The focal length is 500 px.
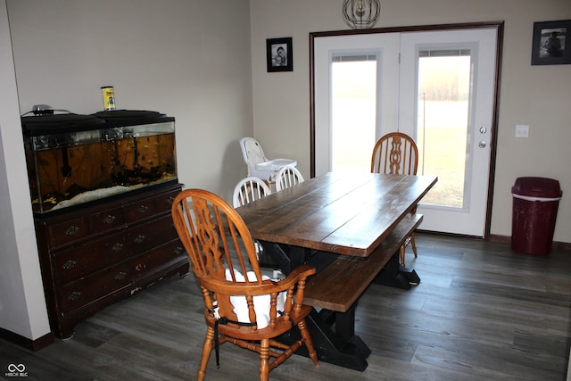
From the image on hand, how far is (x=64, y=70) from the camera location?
10.8ft

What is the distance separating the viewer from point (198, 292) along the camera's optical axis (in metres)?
3.58

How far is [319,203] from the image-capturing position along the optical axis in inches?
119

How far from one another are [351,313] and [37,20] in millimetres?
2614

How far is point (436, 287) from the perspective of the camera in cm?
358

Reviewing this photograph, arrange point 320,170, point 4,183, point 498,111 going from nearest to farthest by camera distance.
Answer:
point 4,183 → point 498,111 → point 320,170

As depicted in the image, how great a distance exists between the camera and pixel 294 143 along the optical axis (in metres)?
5.38

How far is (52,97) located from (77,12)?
0.64m

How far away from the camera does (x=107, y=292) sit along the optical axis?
10.4ft

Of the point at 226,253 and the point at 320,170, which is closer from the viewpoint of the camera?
the point at 226,253

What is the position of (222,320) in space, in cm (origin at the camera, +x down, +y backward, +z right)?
(59, -224, -28)

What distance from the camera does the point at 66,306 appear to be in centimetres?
291

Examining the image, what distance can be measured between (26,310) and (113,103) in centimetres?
147

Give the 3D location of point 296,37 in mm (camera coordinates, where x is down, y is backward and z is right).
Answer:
(-1585, -5145, 116)

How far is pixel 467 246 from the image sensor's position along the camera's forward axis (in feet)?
14.6

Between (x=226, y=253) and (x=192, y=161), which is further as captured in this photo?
(x=192, y=161)

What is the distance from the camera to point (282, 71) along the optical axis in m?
5.28

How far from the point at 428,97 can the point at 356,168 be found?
997mm

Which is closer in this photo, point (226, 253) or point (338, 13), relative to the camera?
point (226, 253)

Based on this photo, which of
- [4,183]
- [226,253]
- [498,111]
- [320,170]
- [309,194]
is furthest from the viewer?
[320,170]

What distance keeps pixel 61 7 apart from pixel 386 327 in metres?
2.93

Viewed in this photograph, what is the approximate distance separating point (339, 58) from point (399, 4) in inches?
29.5

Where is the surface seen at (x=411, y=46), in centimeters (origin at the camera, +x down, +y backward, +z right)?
(-134, -462, 118)
